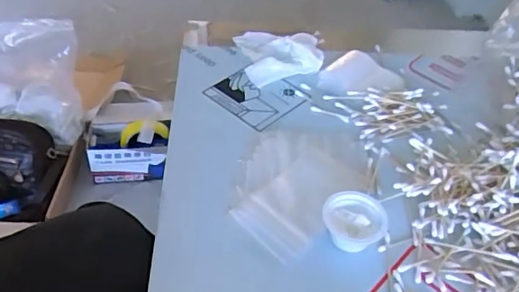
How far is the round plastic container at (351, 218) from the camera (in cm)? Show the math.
Endpoints: (323, 220), (388, 221)
True size ≈ 5.7 cm
Size in pixels = √((388 - 323)² + (221 - 220)²) = 65 px
Focal length ≈ 510 px
Distance = focal length × true size / size in pixels = 510 × 5.7 / 65 = 44.7 cm
